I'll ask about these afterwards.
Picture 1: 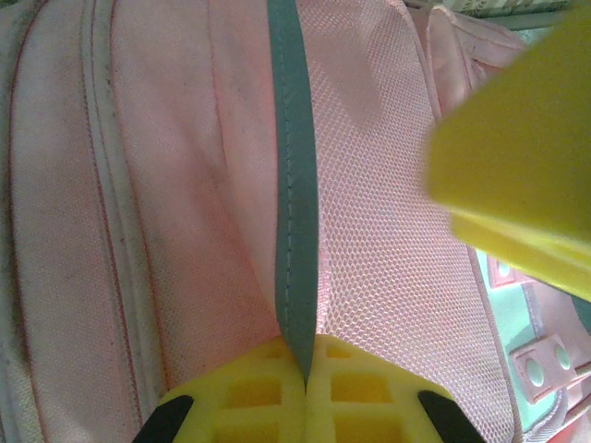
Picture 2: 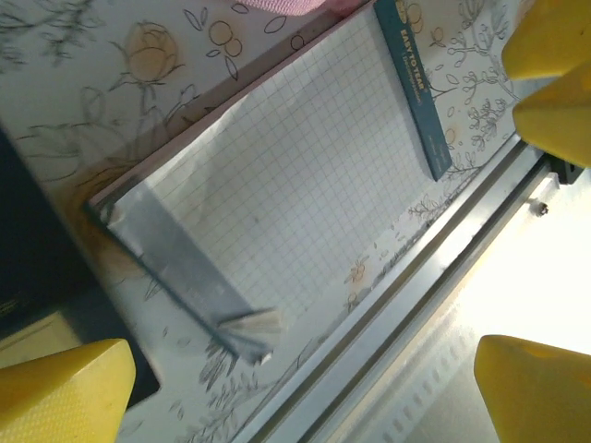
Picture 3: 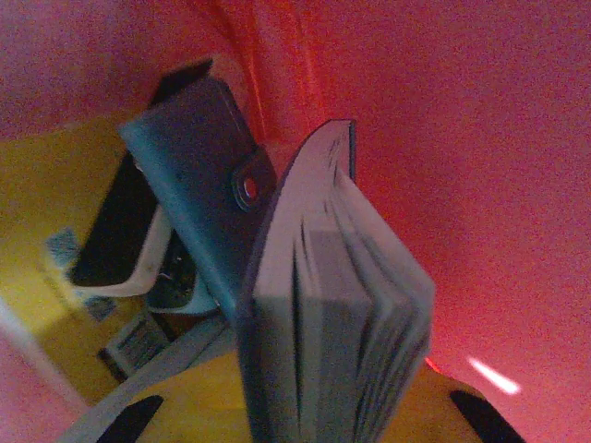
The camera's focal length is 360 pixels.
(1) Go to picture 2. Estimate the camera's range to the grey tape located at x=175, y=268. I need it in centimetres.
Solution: From the lens, the grey tape located at x=175, y=268 is about 12.4 centimeters away.
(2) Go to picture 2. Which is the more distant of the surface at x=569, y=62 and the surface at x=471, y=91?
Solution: Comparing how far the surface at x=569, y=62 and the surface at x=471, y=91 are from the camera, the farther is the surface at x=471, y=91.
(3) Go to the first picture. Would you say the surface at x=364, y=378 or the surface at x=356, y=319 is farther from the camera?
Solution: Of the surface at x=364, y=378 and the surface at x=356, y=319, the one farther from the camera is the surface at x=356, y=319.
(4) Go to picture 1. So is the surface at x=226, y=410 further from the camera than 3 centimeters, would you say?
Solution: Yes
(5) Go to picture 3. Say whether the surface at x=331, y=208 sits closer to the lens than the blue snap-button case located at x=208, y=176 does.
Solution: Yes
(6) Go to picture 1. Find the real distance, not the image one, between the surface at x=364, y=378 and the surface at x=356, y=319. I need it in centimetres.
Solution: The 3D distance between the surface at x=364, y=378 and the surface at x=356, y=319 comes to 4.3 centimeters.
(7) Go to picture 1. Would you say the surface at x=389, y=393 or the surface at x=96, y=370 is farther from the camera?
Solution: Between the surface at x=389, y=393 and the surface at x=96, y=370, the greater distance from the camera belongs to the surface at x=96, y=370.
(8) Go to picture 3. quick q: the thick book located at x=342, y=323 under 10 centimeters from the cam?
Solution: Yes
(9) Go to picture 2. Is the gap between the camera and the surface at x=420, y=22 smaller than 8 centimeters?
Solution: No
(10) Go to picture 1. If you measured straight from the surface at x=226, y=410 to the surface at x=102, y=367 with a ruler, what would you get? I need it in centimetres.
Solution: Going straight from the surface at x=226, y=410 to the surface at x=102, y=367 covers 5.6 centimeters.
